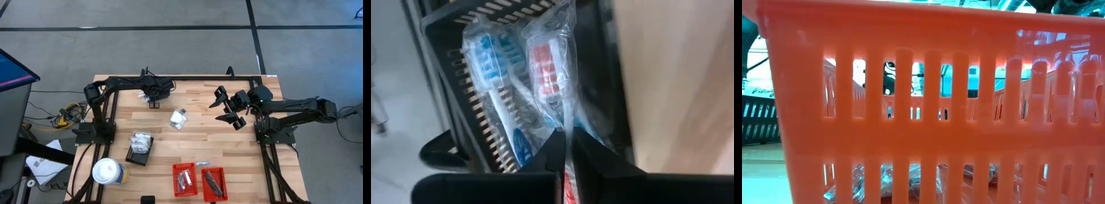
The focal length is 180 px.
- What is the Euclidean distance between the spot at pixel 445,79 and the black slotted basket at 456,102, in meters? Number only.
= 0.017
- Work out how far the black slotted basket at 456,102 is from the camera's viewpoint. I need it in meters. Number only.
= 0.130
- Which is closer to the camera if you compare the spot at pixel 684,54 and the spot at pixel 649,146?
= spot at pixel 684,54
- Depth estimate for the spot at pixel 610,123, please. I need it in meters. Number only.
= 0.141
- Which is the closer of the two, the spot at pixel 445,79 or the spot at pixel 573,131?
= spot at pixel 573,131
- need distance the spot at pixel 479,129 to the spot at pixel 684,54
I need it in meters. Number only.
= 0.148
- Report the depth value at the spot at pixel 500,98. I need it in meters. Number only.
= 0.120
